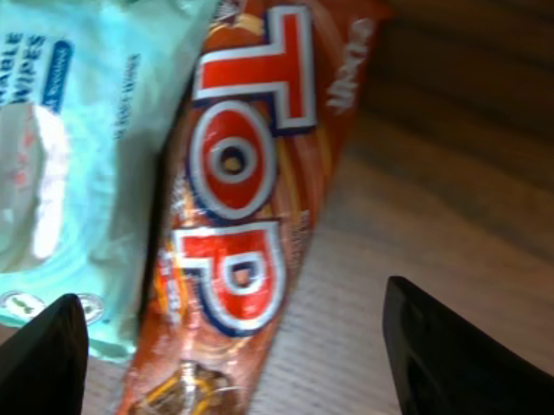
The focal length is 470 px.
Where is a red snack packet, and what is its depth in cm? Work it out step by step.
Position in the image: (262, 129)
Endpoints: (174, 182), (318, 212)
Apparent span = √((318 − 174)² + (212 − 182)²) = 147 px
Actual span ≈ 4.2 cm
Distance = focal length × actual span / apparent span = 470 × 4.2 / 147 = 13.4 cm
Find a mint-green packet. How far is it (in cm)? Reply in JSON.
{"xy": [86, 32], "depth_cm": 11.7}
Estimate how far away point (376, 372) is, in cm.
14.5
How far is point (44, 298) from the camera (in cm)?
13.1
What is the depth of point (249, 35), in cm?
12.5
